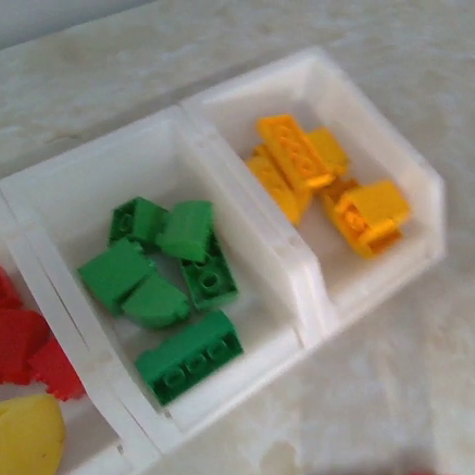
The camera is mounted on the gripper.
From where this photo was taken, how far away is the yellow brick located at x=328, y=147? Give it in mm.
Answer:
341
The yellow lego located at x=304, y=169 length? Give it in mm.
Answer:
68
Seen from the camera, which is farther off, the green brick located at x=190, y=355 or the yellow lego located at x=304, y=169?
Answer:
yellow lego
